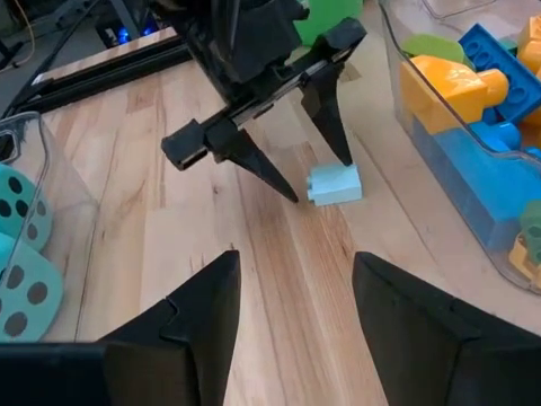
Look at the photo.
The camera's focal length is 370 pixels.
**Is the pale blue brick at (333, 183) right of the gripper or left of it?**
Right.

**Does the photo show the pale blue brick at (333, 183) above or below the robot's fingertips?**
Above.

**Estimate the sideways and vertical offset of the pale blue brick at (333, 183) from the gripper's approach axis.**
Right: 1.7 inches / down: 1.2 inches.

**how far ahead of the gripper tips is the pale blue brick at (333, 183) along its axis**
Approx. 7.7 inches.

